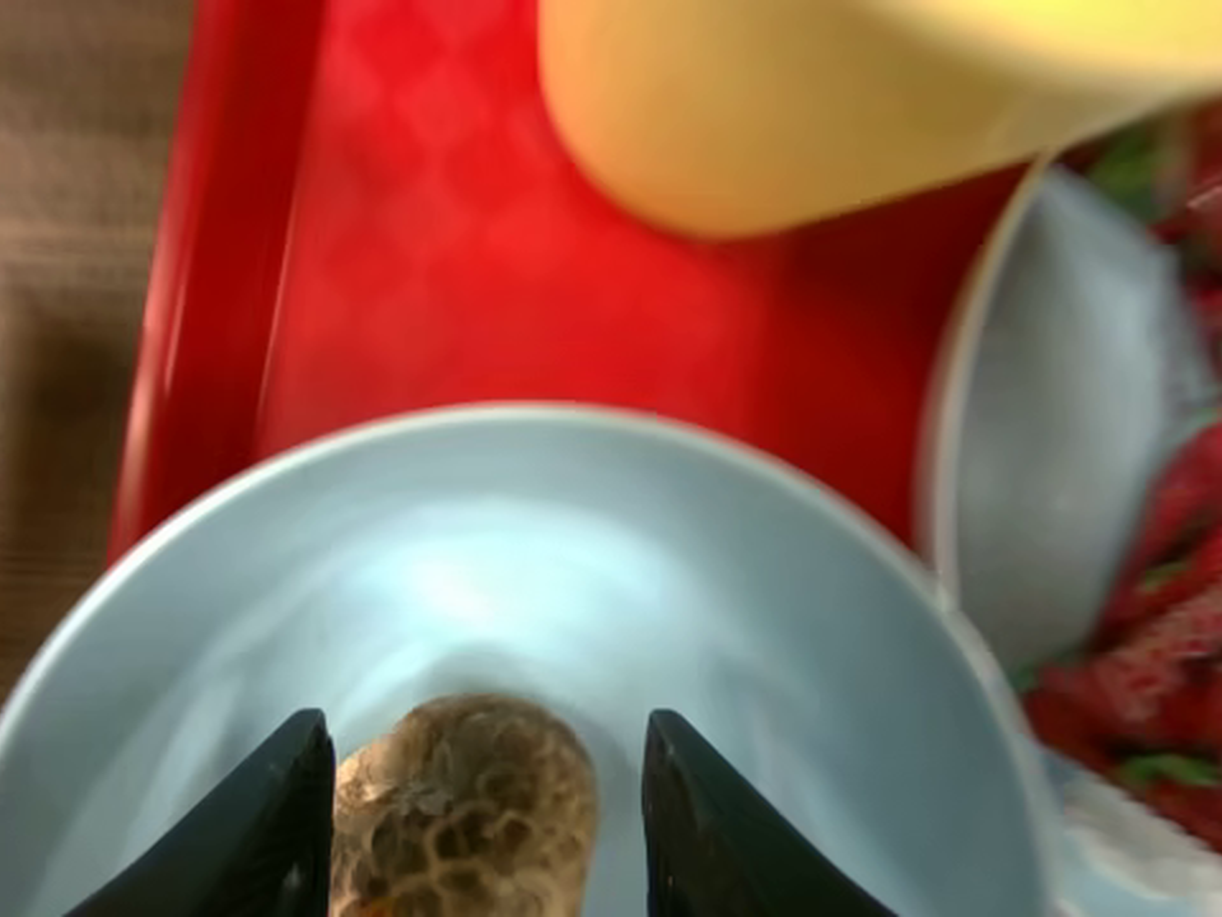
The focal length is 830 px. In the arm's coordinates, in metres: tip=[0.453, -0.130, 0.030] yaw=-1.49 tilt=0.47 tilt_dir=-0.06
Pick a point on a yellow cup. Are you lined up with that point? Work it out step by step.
Yellow cup: pixel (757, 115)
Spot straight below the gripper: (477, 700)
Error right in the image ≈ 0.023 m
Error up in the image ≈ 0.066 m
Image right, in the arm's axes = (cos(yaw), sin(yaw)) = (cos(-1.49), sin(-1.49)) = (0.081, -0.997)
Image up, in the arm's axes = (-sin(yaw), cos(yaw)) = (0.997, 0.081)
Move = error right × image right + error up × image up = 0.023 × (0.081, -0.997) + 0.066 × (0.997, 0.081) = (0.068, -0.018) m
New position = tip + move = (0.453, -0.130) + (0.068, -0.018) = (0.521, -0.148) m
Length of the move = √(0.068² + (-0.018)²) = 0.070 m
Lined up (within 0.02 m)? 0.070 ≥ 0.02, so no
